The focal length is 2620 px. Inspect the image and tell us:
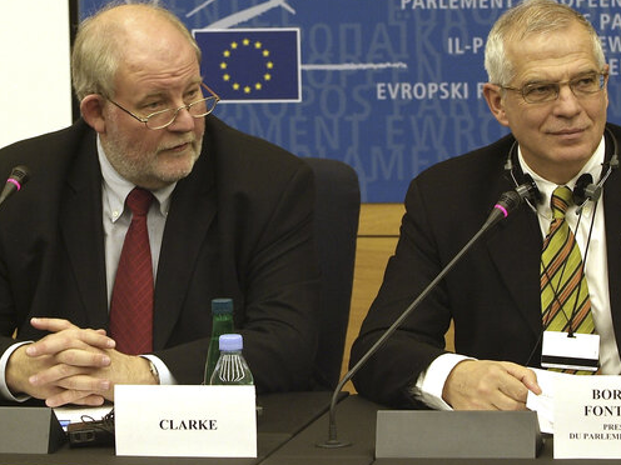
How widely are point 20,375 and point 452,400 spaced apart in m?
0.84

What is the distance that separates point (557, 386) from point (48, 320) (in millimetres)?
1399

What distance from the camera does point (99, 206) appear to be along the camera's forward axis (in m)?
5.80

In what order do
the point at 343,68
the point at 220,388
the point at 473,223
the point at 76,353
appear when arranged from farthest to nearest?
the point at 343,68 → the point at 473,223 → the point at 76,353 → the point at 220,388

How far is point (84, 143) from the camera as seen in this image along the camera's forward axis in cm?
605

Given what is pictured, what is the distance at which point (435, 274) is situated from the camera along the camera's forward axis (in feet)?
18.5

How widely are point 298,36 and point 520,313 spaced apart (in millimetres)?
2636

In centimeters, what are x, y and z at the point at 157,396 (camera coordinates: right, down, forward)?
(-24, 26, 411)

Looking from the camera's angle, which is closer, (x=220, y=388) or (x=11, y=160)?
(x=220, y=388)

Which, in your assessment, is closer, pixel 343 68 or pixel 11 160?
pixel 11 160

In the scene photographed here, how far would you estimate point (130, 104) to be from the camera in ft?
18.8

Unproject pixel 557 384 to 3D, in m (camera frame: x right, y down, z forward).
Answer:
(0.36, 0.22, 3.86)

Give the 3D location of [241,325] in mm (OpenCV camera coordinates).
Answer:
(-152, 204, 5735)

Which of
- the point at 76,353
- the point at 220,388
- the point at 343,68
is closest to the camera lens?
the point at 220,388

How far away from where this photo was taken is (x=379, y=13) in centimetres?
786

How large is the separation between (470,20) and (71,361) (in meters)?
3.27

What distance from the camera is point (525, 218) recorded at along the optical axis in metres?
5.58

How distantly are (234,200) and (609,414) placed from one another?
202 centimetres

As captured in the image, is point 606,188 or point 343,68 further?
point 343,68

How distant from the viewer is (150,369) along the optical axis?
5056 mm

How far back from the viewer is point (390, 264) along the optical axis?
5695 millimetres

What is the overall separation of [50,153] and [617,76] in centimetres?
236

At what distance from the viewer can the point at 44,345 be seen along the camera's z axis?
484 cm
